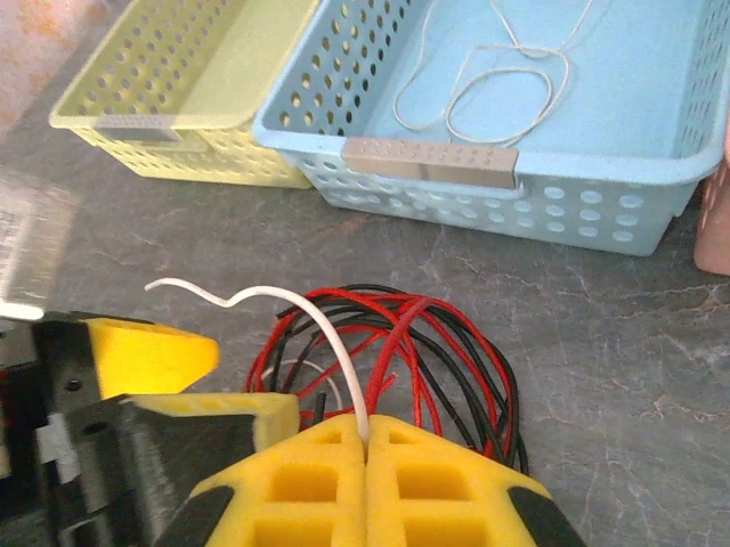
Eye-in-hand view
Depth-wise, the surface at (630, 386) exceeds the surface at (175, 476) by 0.075 m.
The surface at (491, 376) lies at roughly 0.217 m from the camera.
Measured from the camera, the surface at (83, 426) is 0.117 m away.
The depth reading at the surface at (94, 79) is 0.356 m.
